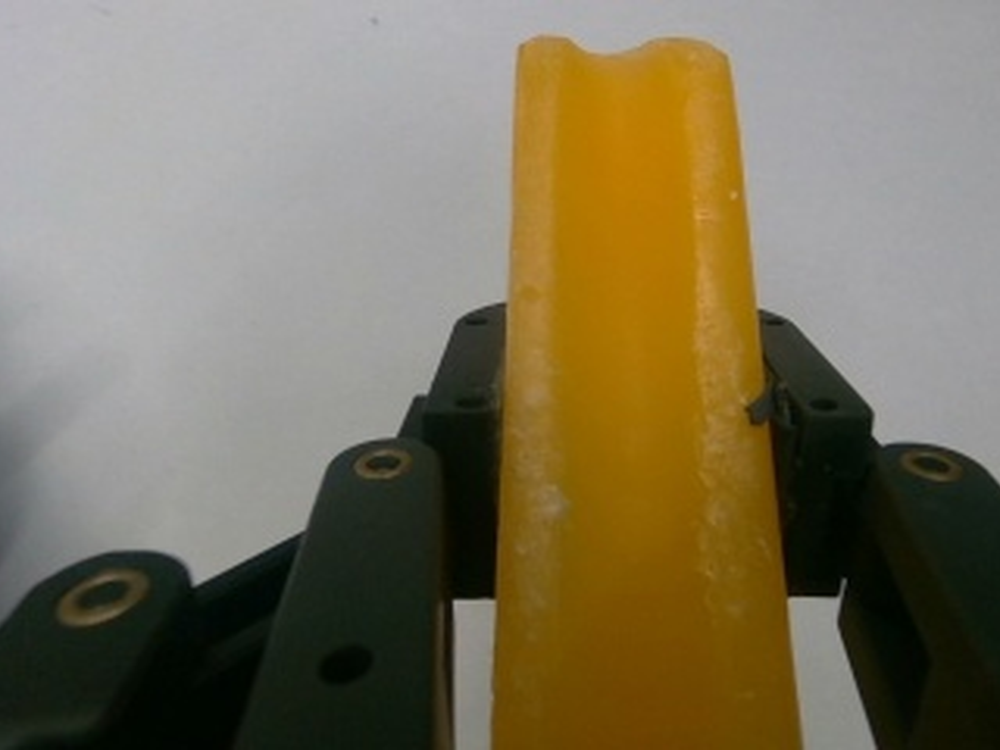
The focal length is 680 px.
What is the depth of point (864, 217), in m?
0.24
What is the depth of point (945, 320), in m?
0.23
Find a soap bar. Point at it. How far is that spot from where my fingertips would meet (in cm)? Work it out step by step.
Where the fingertips would meet: pixel (605, 345), depth ≈ 10.8 cm
Soap bar: pixel (642, 592), depth ≈ 7.2 cm
Ahead = object depth - fingertip depth = 7.2 - 10.8 = -3.6 cm
Right of the fingertips ≈ 0.2 cm
Down from the fingertips ≈ 2.8 cm
Total distance = √(ahead² + right² + down²) = √((-3.6)² + 0.2² + 2.8²) = 4.6 cm
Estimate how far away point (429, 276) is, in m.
0.23
